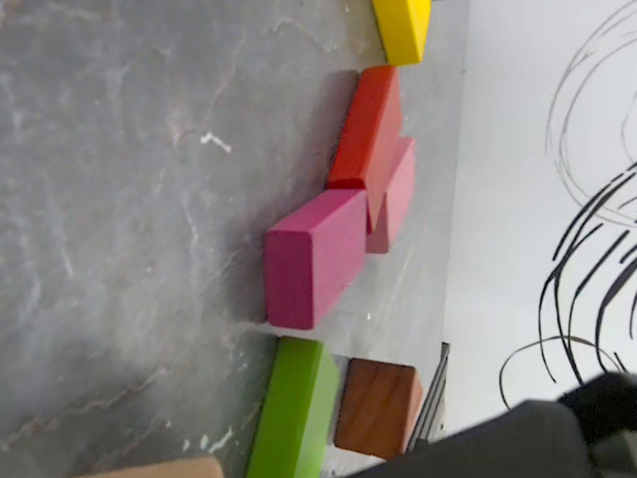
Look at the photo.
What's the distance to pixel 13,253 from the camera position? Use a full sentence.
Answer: The camera sees pixel 13,253 at a depth of 7.2 centimeters.
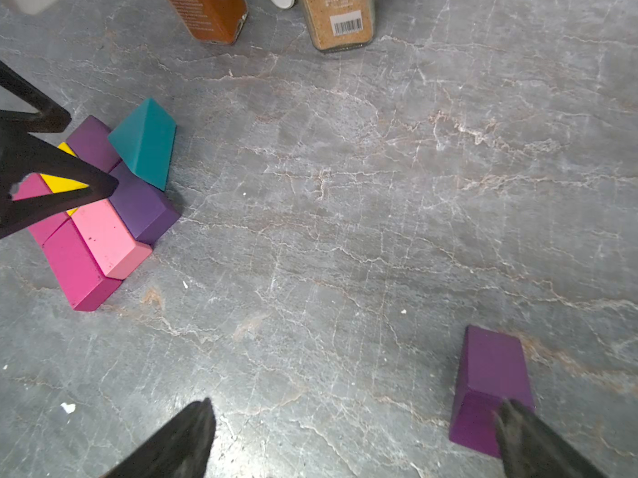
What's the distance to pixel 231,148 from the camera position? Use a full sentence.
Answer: The camera sees pixel 231,148 at a depth of 24.6 centimeters.
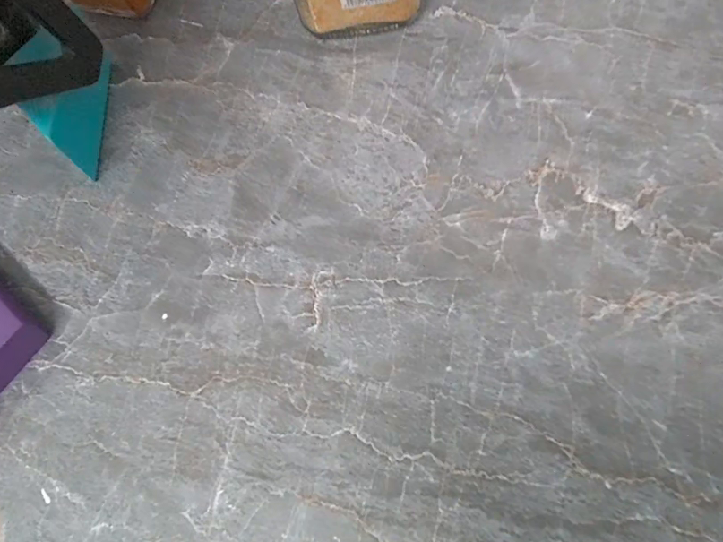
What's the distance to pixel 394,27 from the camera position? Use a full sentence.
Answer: The camera sees pixel 394,27 at a depth of 25.6 centimeters.
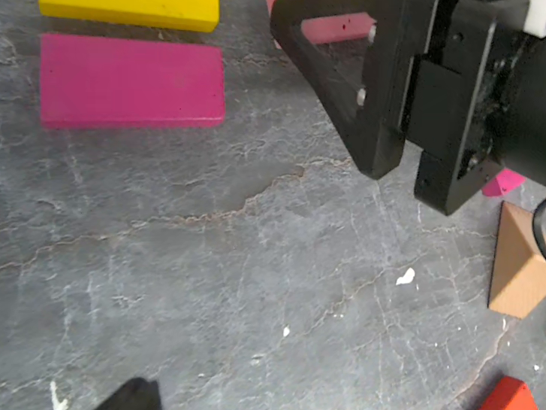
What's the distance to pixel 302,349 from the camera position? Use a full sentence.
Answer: The camera sees pixel 302,349 at a depth of 23.3 centimeters.
